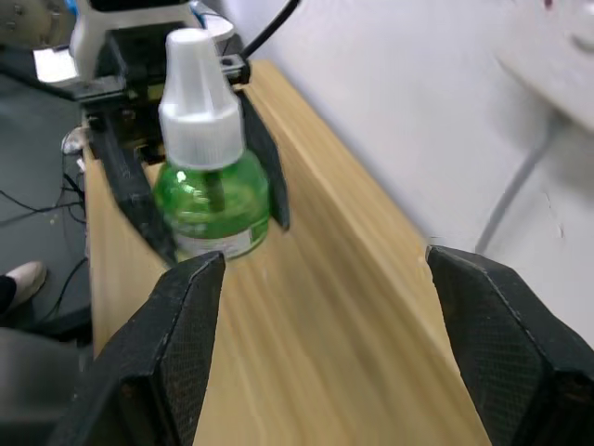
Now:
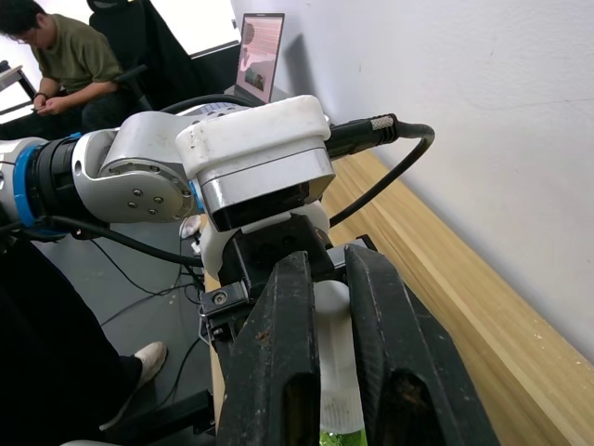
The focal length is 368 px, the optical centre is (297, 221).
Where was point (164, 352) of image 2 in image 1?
[44, 272]
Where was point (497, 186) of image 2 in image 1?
[375, 90]
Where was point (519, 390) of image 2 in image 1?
[367, 257]
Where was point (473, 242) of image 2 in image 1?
[353, 149]
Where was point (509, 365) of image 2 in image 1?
[363, 239]
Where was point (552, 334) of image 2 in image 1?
[401, 216]
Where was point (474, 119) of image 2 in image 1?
[361, 21]
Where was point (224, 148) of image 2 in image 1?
out of view
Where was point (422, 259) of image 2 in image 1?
[305, 157]
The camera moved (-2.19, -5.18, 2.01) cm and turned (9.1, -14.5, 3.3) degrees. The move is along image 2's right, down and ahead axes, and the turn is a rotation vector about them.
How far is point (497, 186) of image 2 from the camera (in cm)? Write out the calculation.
Same point in image 1: (375, 90)
Lens distortion: small
Corrected for the turn = (375, 90) rotated by (-9.1, 14.5, -3.3) degrees = (467, 138)
Parallax in y = 138 - 186 = -48 px
Pixels from centre = 138 - 221 = -83 px
Depth = (focal length * move down - pixels from centre * move ahead) / parallax = (368 * (-5.18) - (-83) * 2.01) / (-48) = (-1906.24 - (-166.83)) / (-48) = -1739.41 / (-48) = 36.2 cm
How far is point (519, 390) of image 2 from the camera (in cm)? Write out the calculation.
Same point in image 1: (367, 257)
Lens distortion: small
Corrected for the turn = (367, 257) rotated by (-9.1, 14.5, -3.3) degrees = (479, 316)
Parallax in y = 316 - 390 = -74 px
Pixels from centre = 316 - 221 = 95 px
Depth = (focal length * move down - pixels from centre * move ahead) / parallax = (368 * (-5.18) - 95 * 2.01) / (-74) = (-1906.24 - 190.95) / (-74) = -2097.19 / (-74) = 28.3 cm
